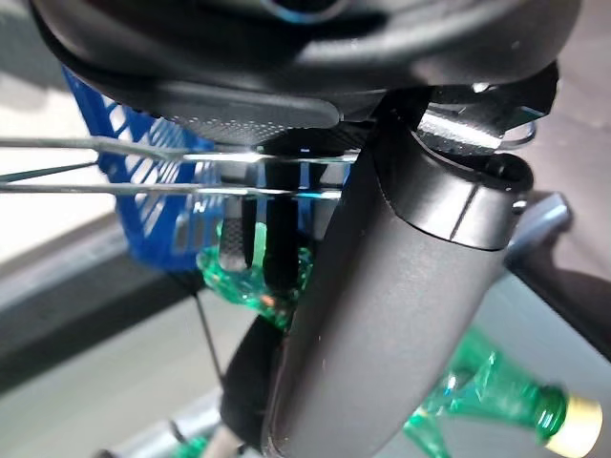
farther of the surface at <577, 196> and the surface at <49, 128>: surface at <577, 196>
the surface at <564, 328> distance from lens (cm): 74.4
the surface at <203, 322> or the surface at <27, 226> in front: surface at <27, 226>
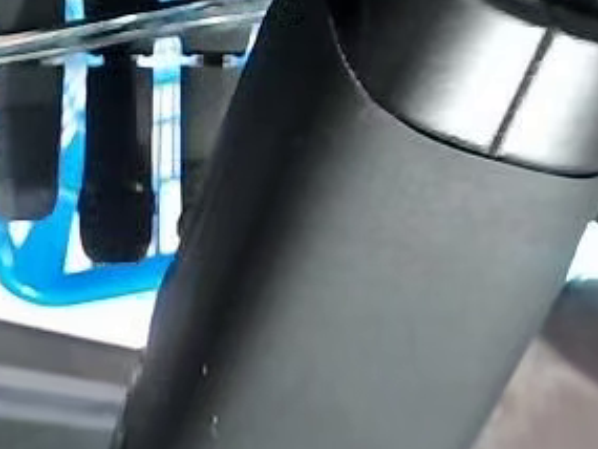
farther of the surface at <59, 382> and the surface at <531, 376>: surface at <531, 376>
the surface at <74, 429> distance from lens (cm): 85.6
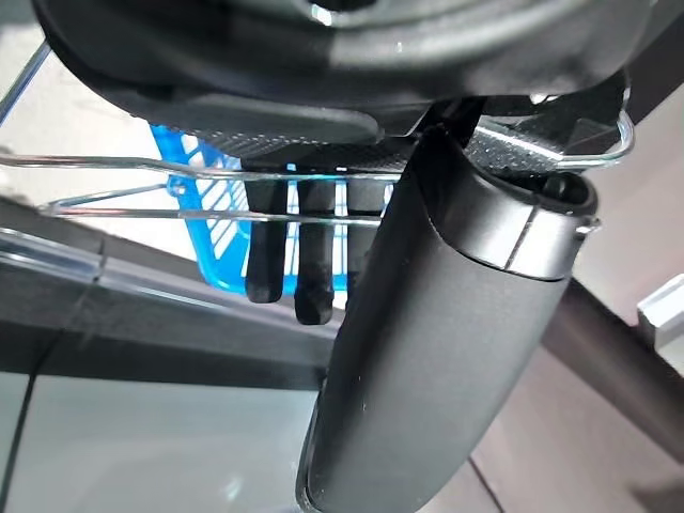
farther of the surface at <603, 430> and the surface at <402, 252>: surface at <603, 430>
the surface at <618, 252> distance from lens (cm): 76.6
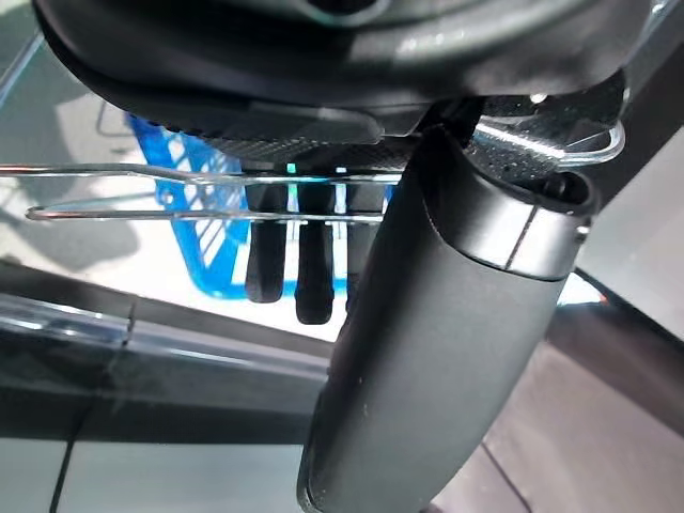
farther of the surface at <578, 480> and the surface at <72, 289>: surface at <578, 480>
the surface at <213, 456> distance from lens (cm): 86.1
